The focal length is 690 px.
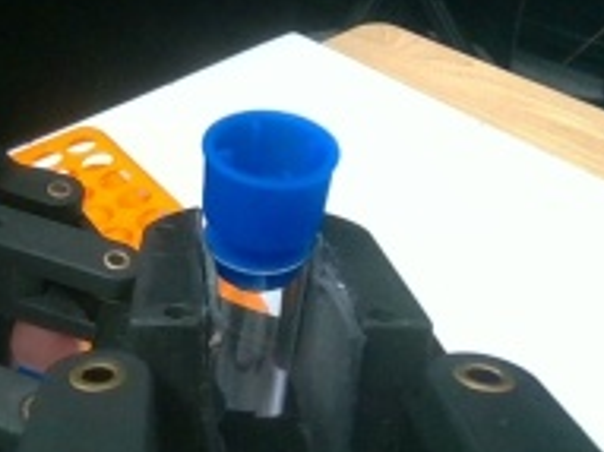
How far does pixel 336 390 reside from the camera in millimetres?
78

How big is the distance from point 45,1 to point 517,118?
2.514 feet

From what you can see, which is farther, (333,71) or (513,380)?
(333,71)

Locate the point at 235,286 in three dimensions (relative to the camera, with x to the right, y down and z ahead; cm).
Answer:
(-0.8, 0.7, 8.1)

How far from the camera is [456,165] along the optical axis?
0.447m

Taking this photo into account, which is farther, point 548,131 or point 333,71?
point 333,71

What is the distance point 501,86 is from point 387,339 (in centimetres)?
51.1

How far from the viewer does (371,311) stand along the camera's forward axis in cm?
7.5

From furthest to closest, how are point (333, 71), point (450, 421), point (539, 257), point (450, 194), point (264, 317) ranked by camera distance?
point (333, 71)
point (450, 194)
point (539, 257)
point (264, 317)
point (450, 421)

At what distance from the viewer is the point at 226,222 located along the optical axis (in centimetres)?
7.3

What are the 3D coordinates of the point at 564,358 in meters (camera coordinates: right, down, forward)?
(0.116, 0.060, 0.333)

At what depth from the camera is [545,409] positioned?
6.7 cm

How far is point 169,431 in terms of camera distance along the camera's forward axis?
0.078 m

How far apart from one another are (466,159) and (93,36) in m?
0.824

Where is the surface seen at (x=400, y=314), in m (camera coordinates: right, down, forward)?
(0.010, 0.009, 0.075)

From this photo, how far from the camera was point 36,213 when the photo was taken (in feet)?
0.463

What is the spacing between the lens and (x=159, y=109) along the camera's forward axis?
514mm

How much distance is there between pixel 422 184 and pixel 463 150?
46 mm

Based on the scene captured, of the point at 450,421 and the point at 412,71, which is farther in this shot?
the point at 412,71

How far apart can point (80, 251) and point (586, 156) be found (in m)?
0.419

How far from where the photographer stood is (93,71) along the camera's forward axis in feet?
3.661

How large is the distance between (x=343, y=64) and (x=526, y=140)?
147 mm

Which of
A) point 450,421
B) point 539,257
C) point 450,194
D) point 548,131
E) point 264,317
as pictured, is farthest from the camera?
point 548,131
